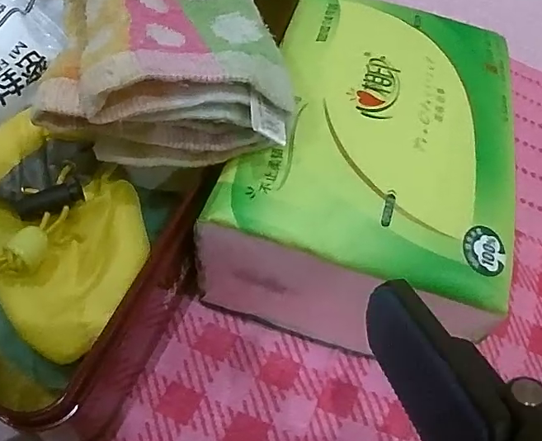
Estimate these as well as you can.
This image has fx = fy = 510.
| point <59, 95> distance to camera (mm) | 123 |
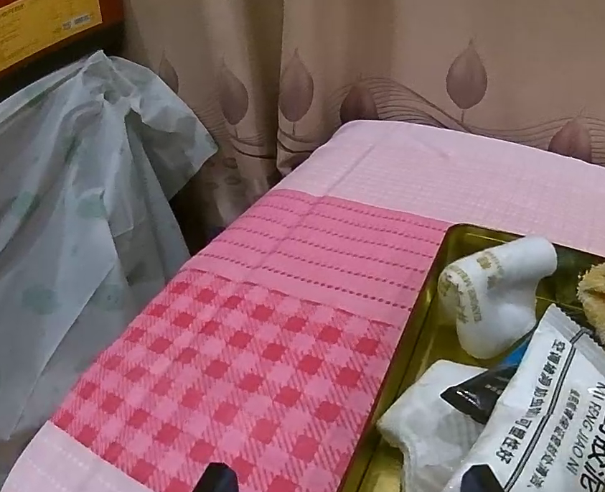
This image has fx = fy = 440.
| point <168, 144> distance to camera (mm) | 784 |
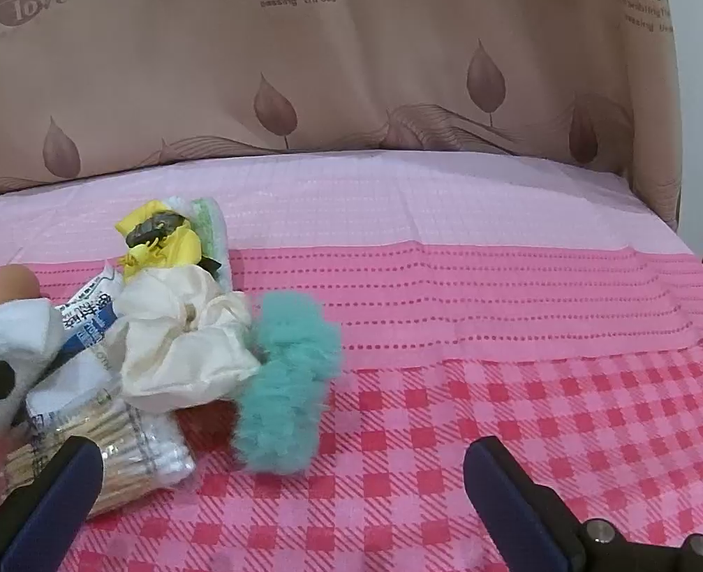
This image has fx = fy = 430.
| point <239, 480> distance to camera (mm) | 182 |
